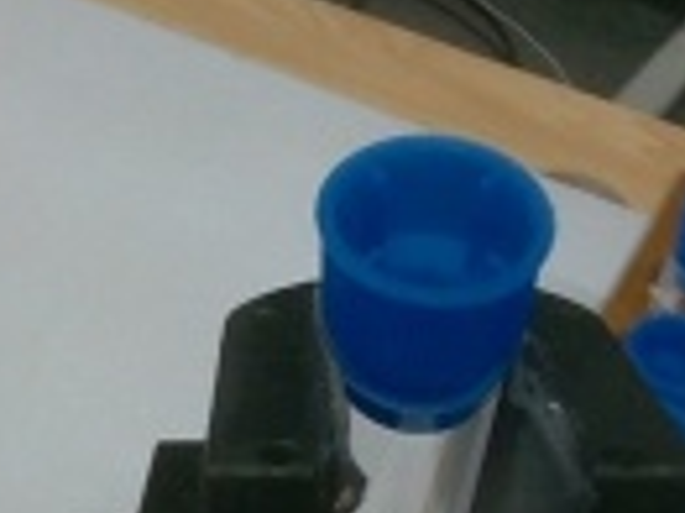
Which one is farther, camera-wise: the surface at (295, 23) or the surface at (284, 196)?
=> The surface at (295, 23)
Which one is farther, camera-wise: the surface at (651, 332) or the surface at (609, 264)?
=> The surface at (609, 264)
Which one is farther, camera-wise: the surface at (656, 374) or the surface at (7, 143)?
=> The surface at (7, 143)
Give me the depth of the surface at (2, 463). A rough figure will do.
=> Approx. 317mm
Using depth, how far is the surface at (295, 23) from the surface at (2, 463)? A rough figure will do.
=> Approx. 307mm
